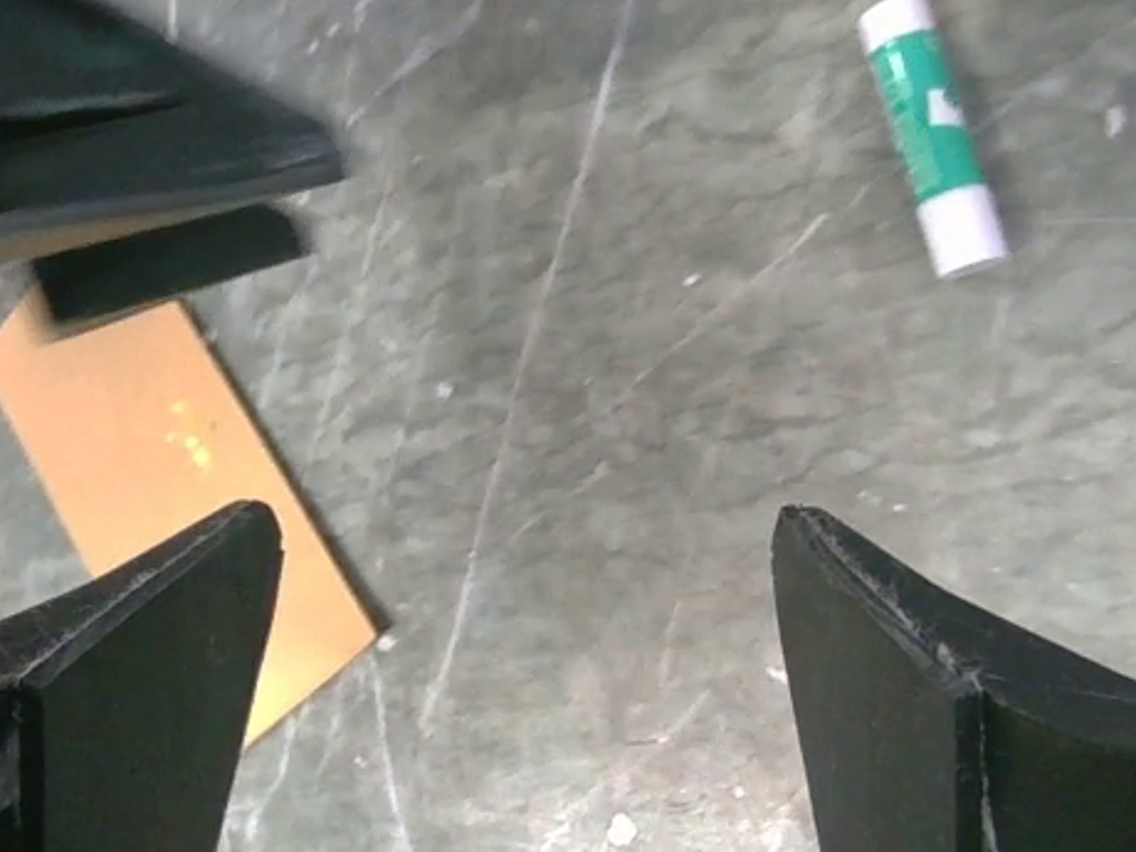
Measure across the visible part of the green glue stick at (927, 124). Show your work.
Real size: about 8.1 cm
Edge pixels: (886, 1), (975, 268)
Size in pixels = sqrt((975 - 886)^2 + (268 - 1)^2) = 281 px
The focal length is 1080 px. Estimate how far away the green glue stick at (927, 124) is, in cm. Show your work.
Depth = focal length * real size / size in pixels = 1080 * 8.1 / 281 = 31.1 cm
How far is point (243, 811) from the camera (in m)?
0.418
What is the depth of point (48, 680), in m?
0.086
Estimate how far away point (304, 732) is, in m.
0.407
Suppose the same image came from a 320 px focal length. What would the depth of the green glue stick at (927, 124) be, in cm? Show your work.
Depth = focal length * real size / size in pixels = 320 * 8.1 / 281 = 9.2 cm
